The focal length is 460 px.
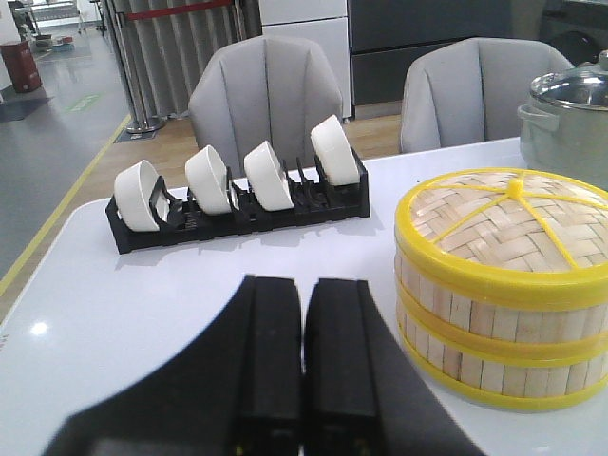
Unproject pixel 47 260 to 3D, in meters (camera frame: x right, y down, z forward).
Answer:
(-0.406, 0.085, 0.739)

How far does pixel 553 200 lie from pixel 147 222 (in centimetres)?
55.2

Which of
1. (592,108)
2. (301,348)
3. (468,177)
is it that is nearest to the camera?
(301,348)

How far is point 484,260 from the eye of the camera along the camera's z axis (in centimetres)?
39.0

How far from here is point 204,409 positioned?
68mm

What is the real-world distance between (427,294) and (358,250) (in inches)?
9.89

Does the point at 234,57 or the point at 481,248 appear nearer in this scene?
the point at 481,248

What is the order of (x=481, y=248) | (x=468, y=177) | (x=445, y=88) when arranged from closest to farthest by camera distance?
(x=481, y=248), (x=468, y=177), (x=445, y=88)

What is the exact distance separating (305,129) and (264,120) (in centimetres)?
15.3

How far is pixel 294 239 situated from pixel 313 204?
0.075 m

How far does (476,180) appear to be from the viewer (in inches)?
19.45

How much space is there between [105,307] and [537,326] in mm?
514

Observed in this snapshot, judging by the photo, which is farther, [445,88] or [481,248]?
[445,88]

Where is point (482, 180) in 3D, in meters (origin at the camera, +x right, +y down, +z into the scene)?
(0.187, -0.028, 0.494)

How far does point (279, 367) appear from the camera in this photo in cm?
8.3

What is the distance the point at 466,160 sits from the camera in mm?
918

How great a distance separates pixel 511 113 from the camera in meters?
1.127

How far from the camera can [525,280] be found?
1.194 feet

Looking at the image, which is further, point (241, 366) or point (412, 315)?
point (412, 315)

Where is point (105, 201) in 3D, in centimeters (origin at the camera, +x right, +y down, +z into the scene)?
(-38.8, -1.0, 91.5)

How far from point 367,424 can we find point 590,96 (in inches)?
33.88

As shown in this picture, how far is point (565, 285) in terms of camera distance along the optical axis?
1.179ft

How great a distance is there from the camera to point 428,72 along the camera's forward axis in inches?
43.54
